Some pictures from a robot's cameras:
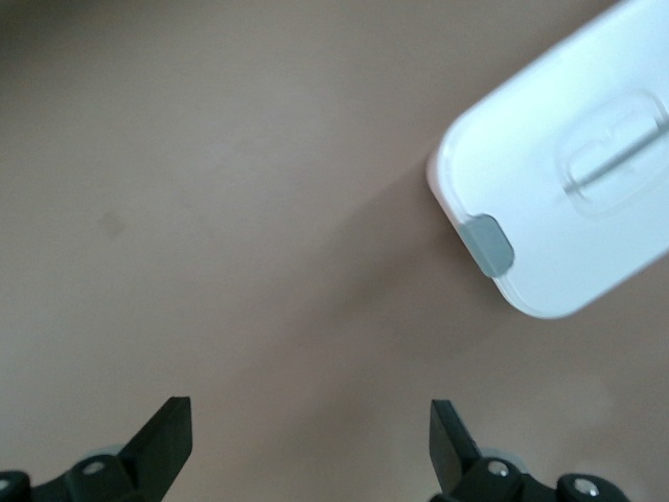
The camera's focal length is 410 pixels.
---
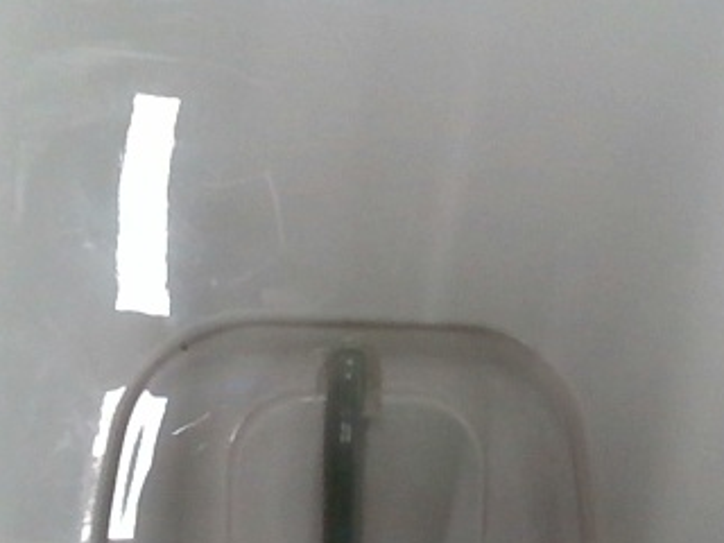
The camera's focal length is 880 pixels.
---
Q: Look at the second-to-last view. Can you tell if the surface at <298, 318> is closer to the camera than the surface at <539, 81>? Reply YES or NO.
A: NO
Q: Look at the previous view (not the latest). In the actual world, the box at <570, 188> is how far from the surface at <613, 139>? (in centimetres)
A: around 6.2 cm
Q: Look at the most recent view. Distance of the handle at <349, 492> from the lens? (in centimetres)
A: around 16.6 cm
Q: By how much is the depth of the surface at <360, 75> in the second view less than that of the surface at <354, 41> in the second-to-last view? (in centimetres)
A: 30.3 cm
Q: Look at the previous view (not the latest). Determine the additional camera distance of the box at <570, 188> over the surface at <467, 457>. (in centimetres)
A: around 28.0 cm
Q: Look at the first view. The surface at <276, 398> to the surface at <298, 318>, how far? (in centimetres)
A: around 12.2 cm
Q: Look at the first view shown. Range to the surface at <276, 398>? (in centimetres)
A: around 56.6 cm
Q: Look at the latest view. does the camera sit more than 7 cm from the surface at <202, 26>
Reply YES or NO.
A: YES
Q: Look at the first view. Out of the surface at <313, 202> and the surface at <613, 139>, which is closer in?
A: the surface at <613, 139>
